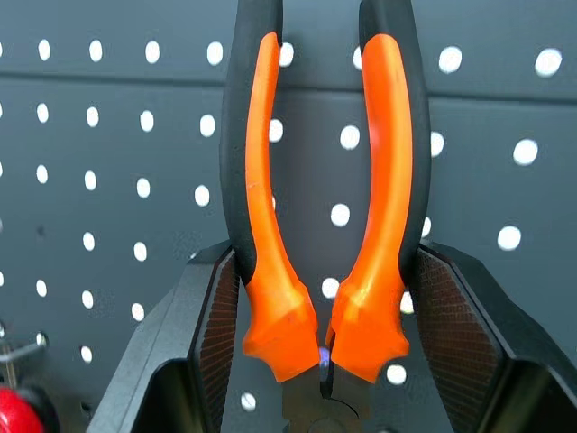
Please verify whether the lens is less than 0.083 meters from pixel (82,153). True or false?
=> False.
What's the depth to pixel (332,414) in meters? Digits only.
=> 0.098
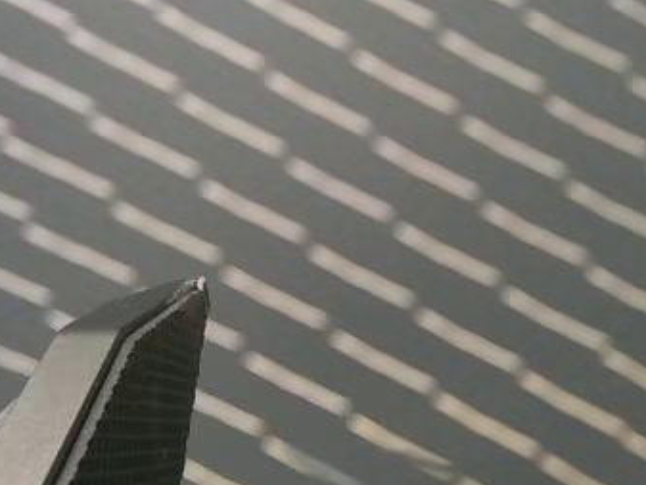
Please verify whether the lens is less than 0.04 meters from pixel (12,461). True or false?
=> False.
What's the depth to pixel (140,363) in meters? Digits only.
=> 0.079
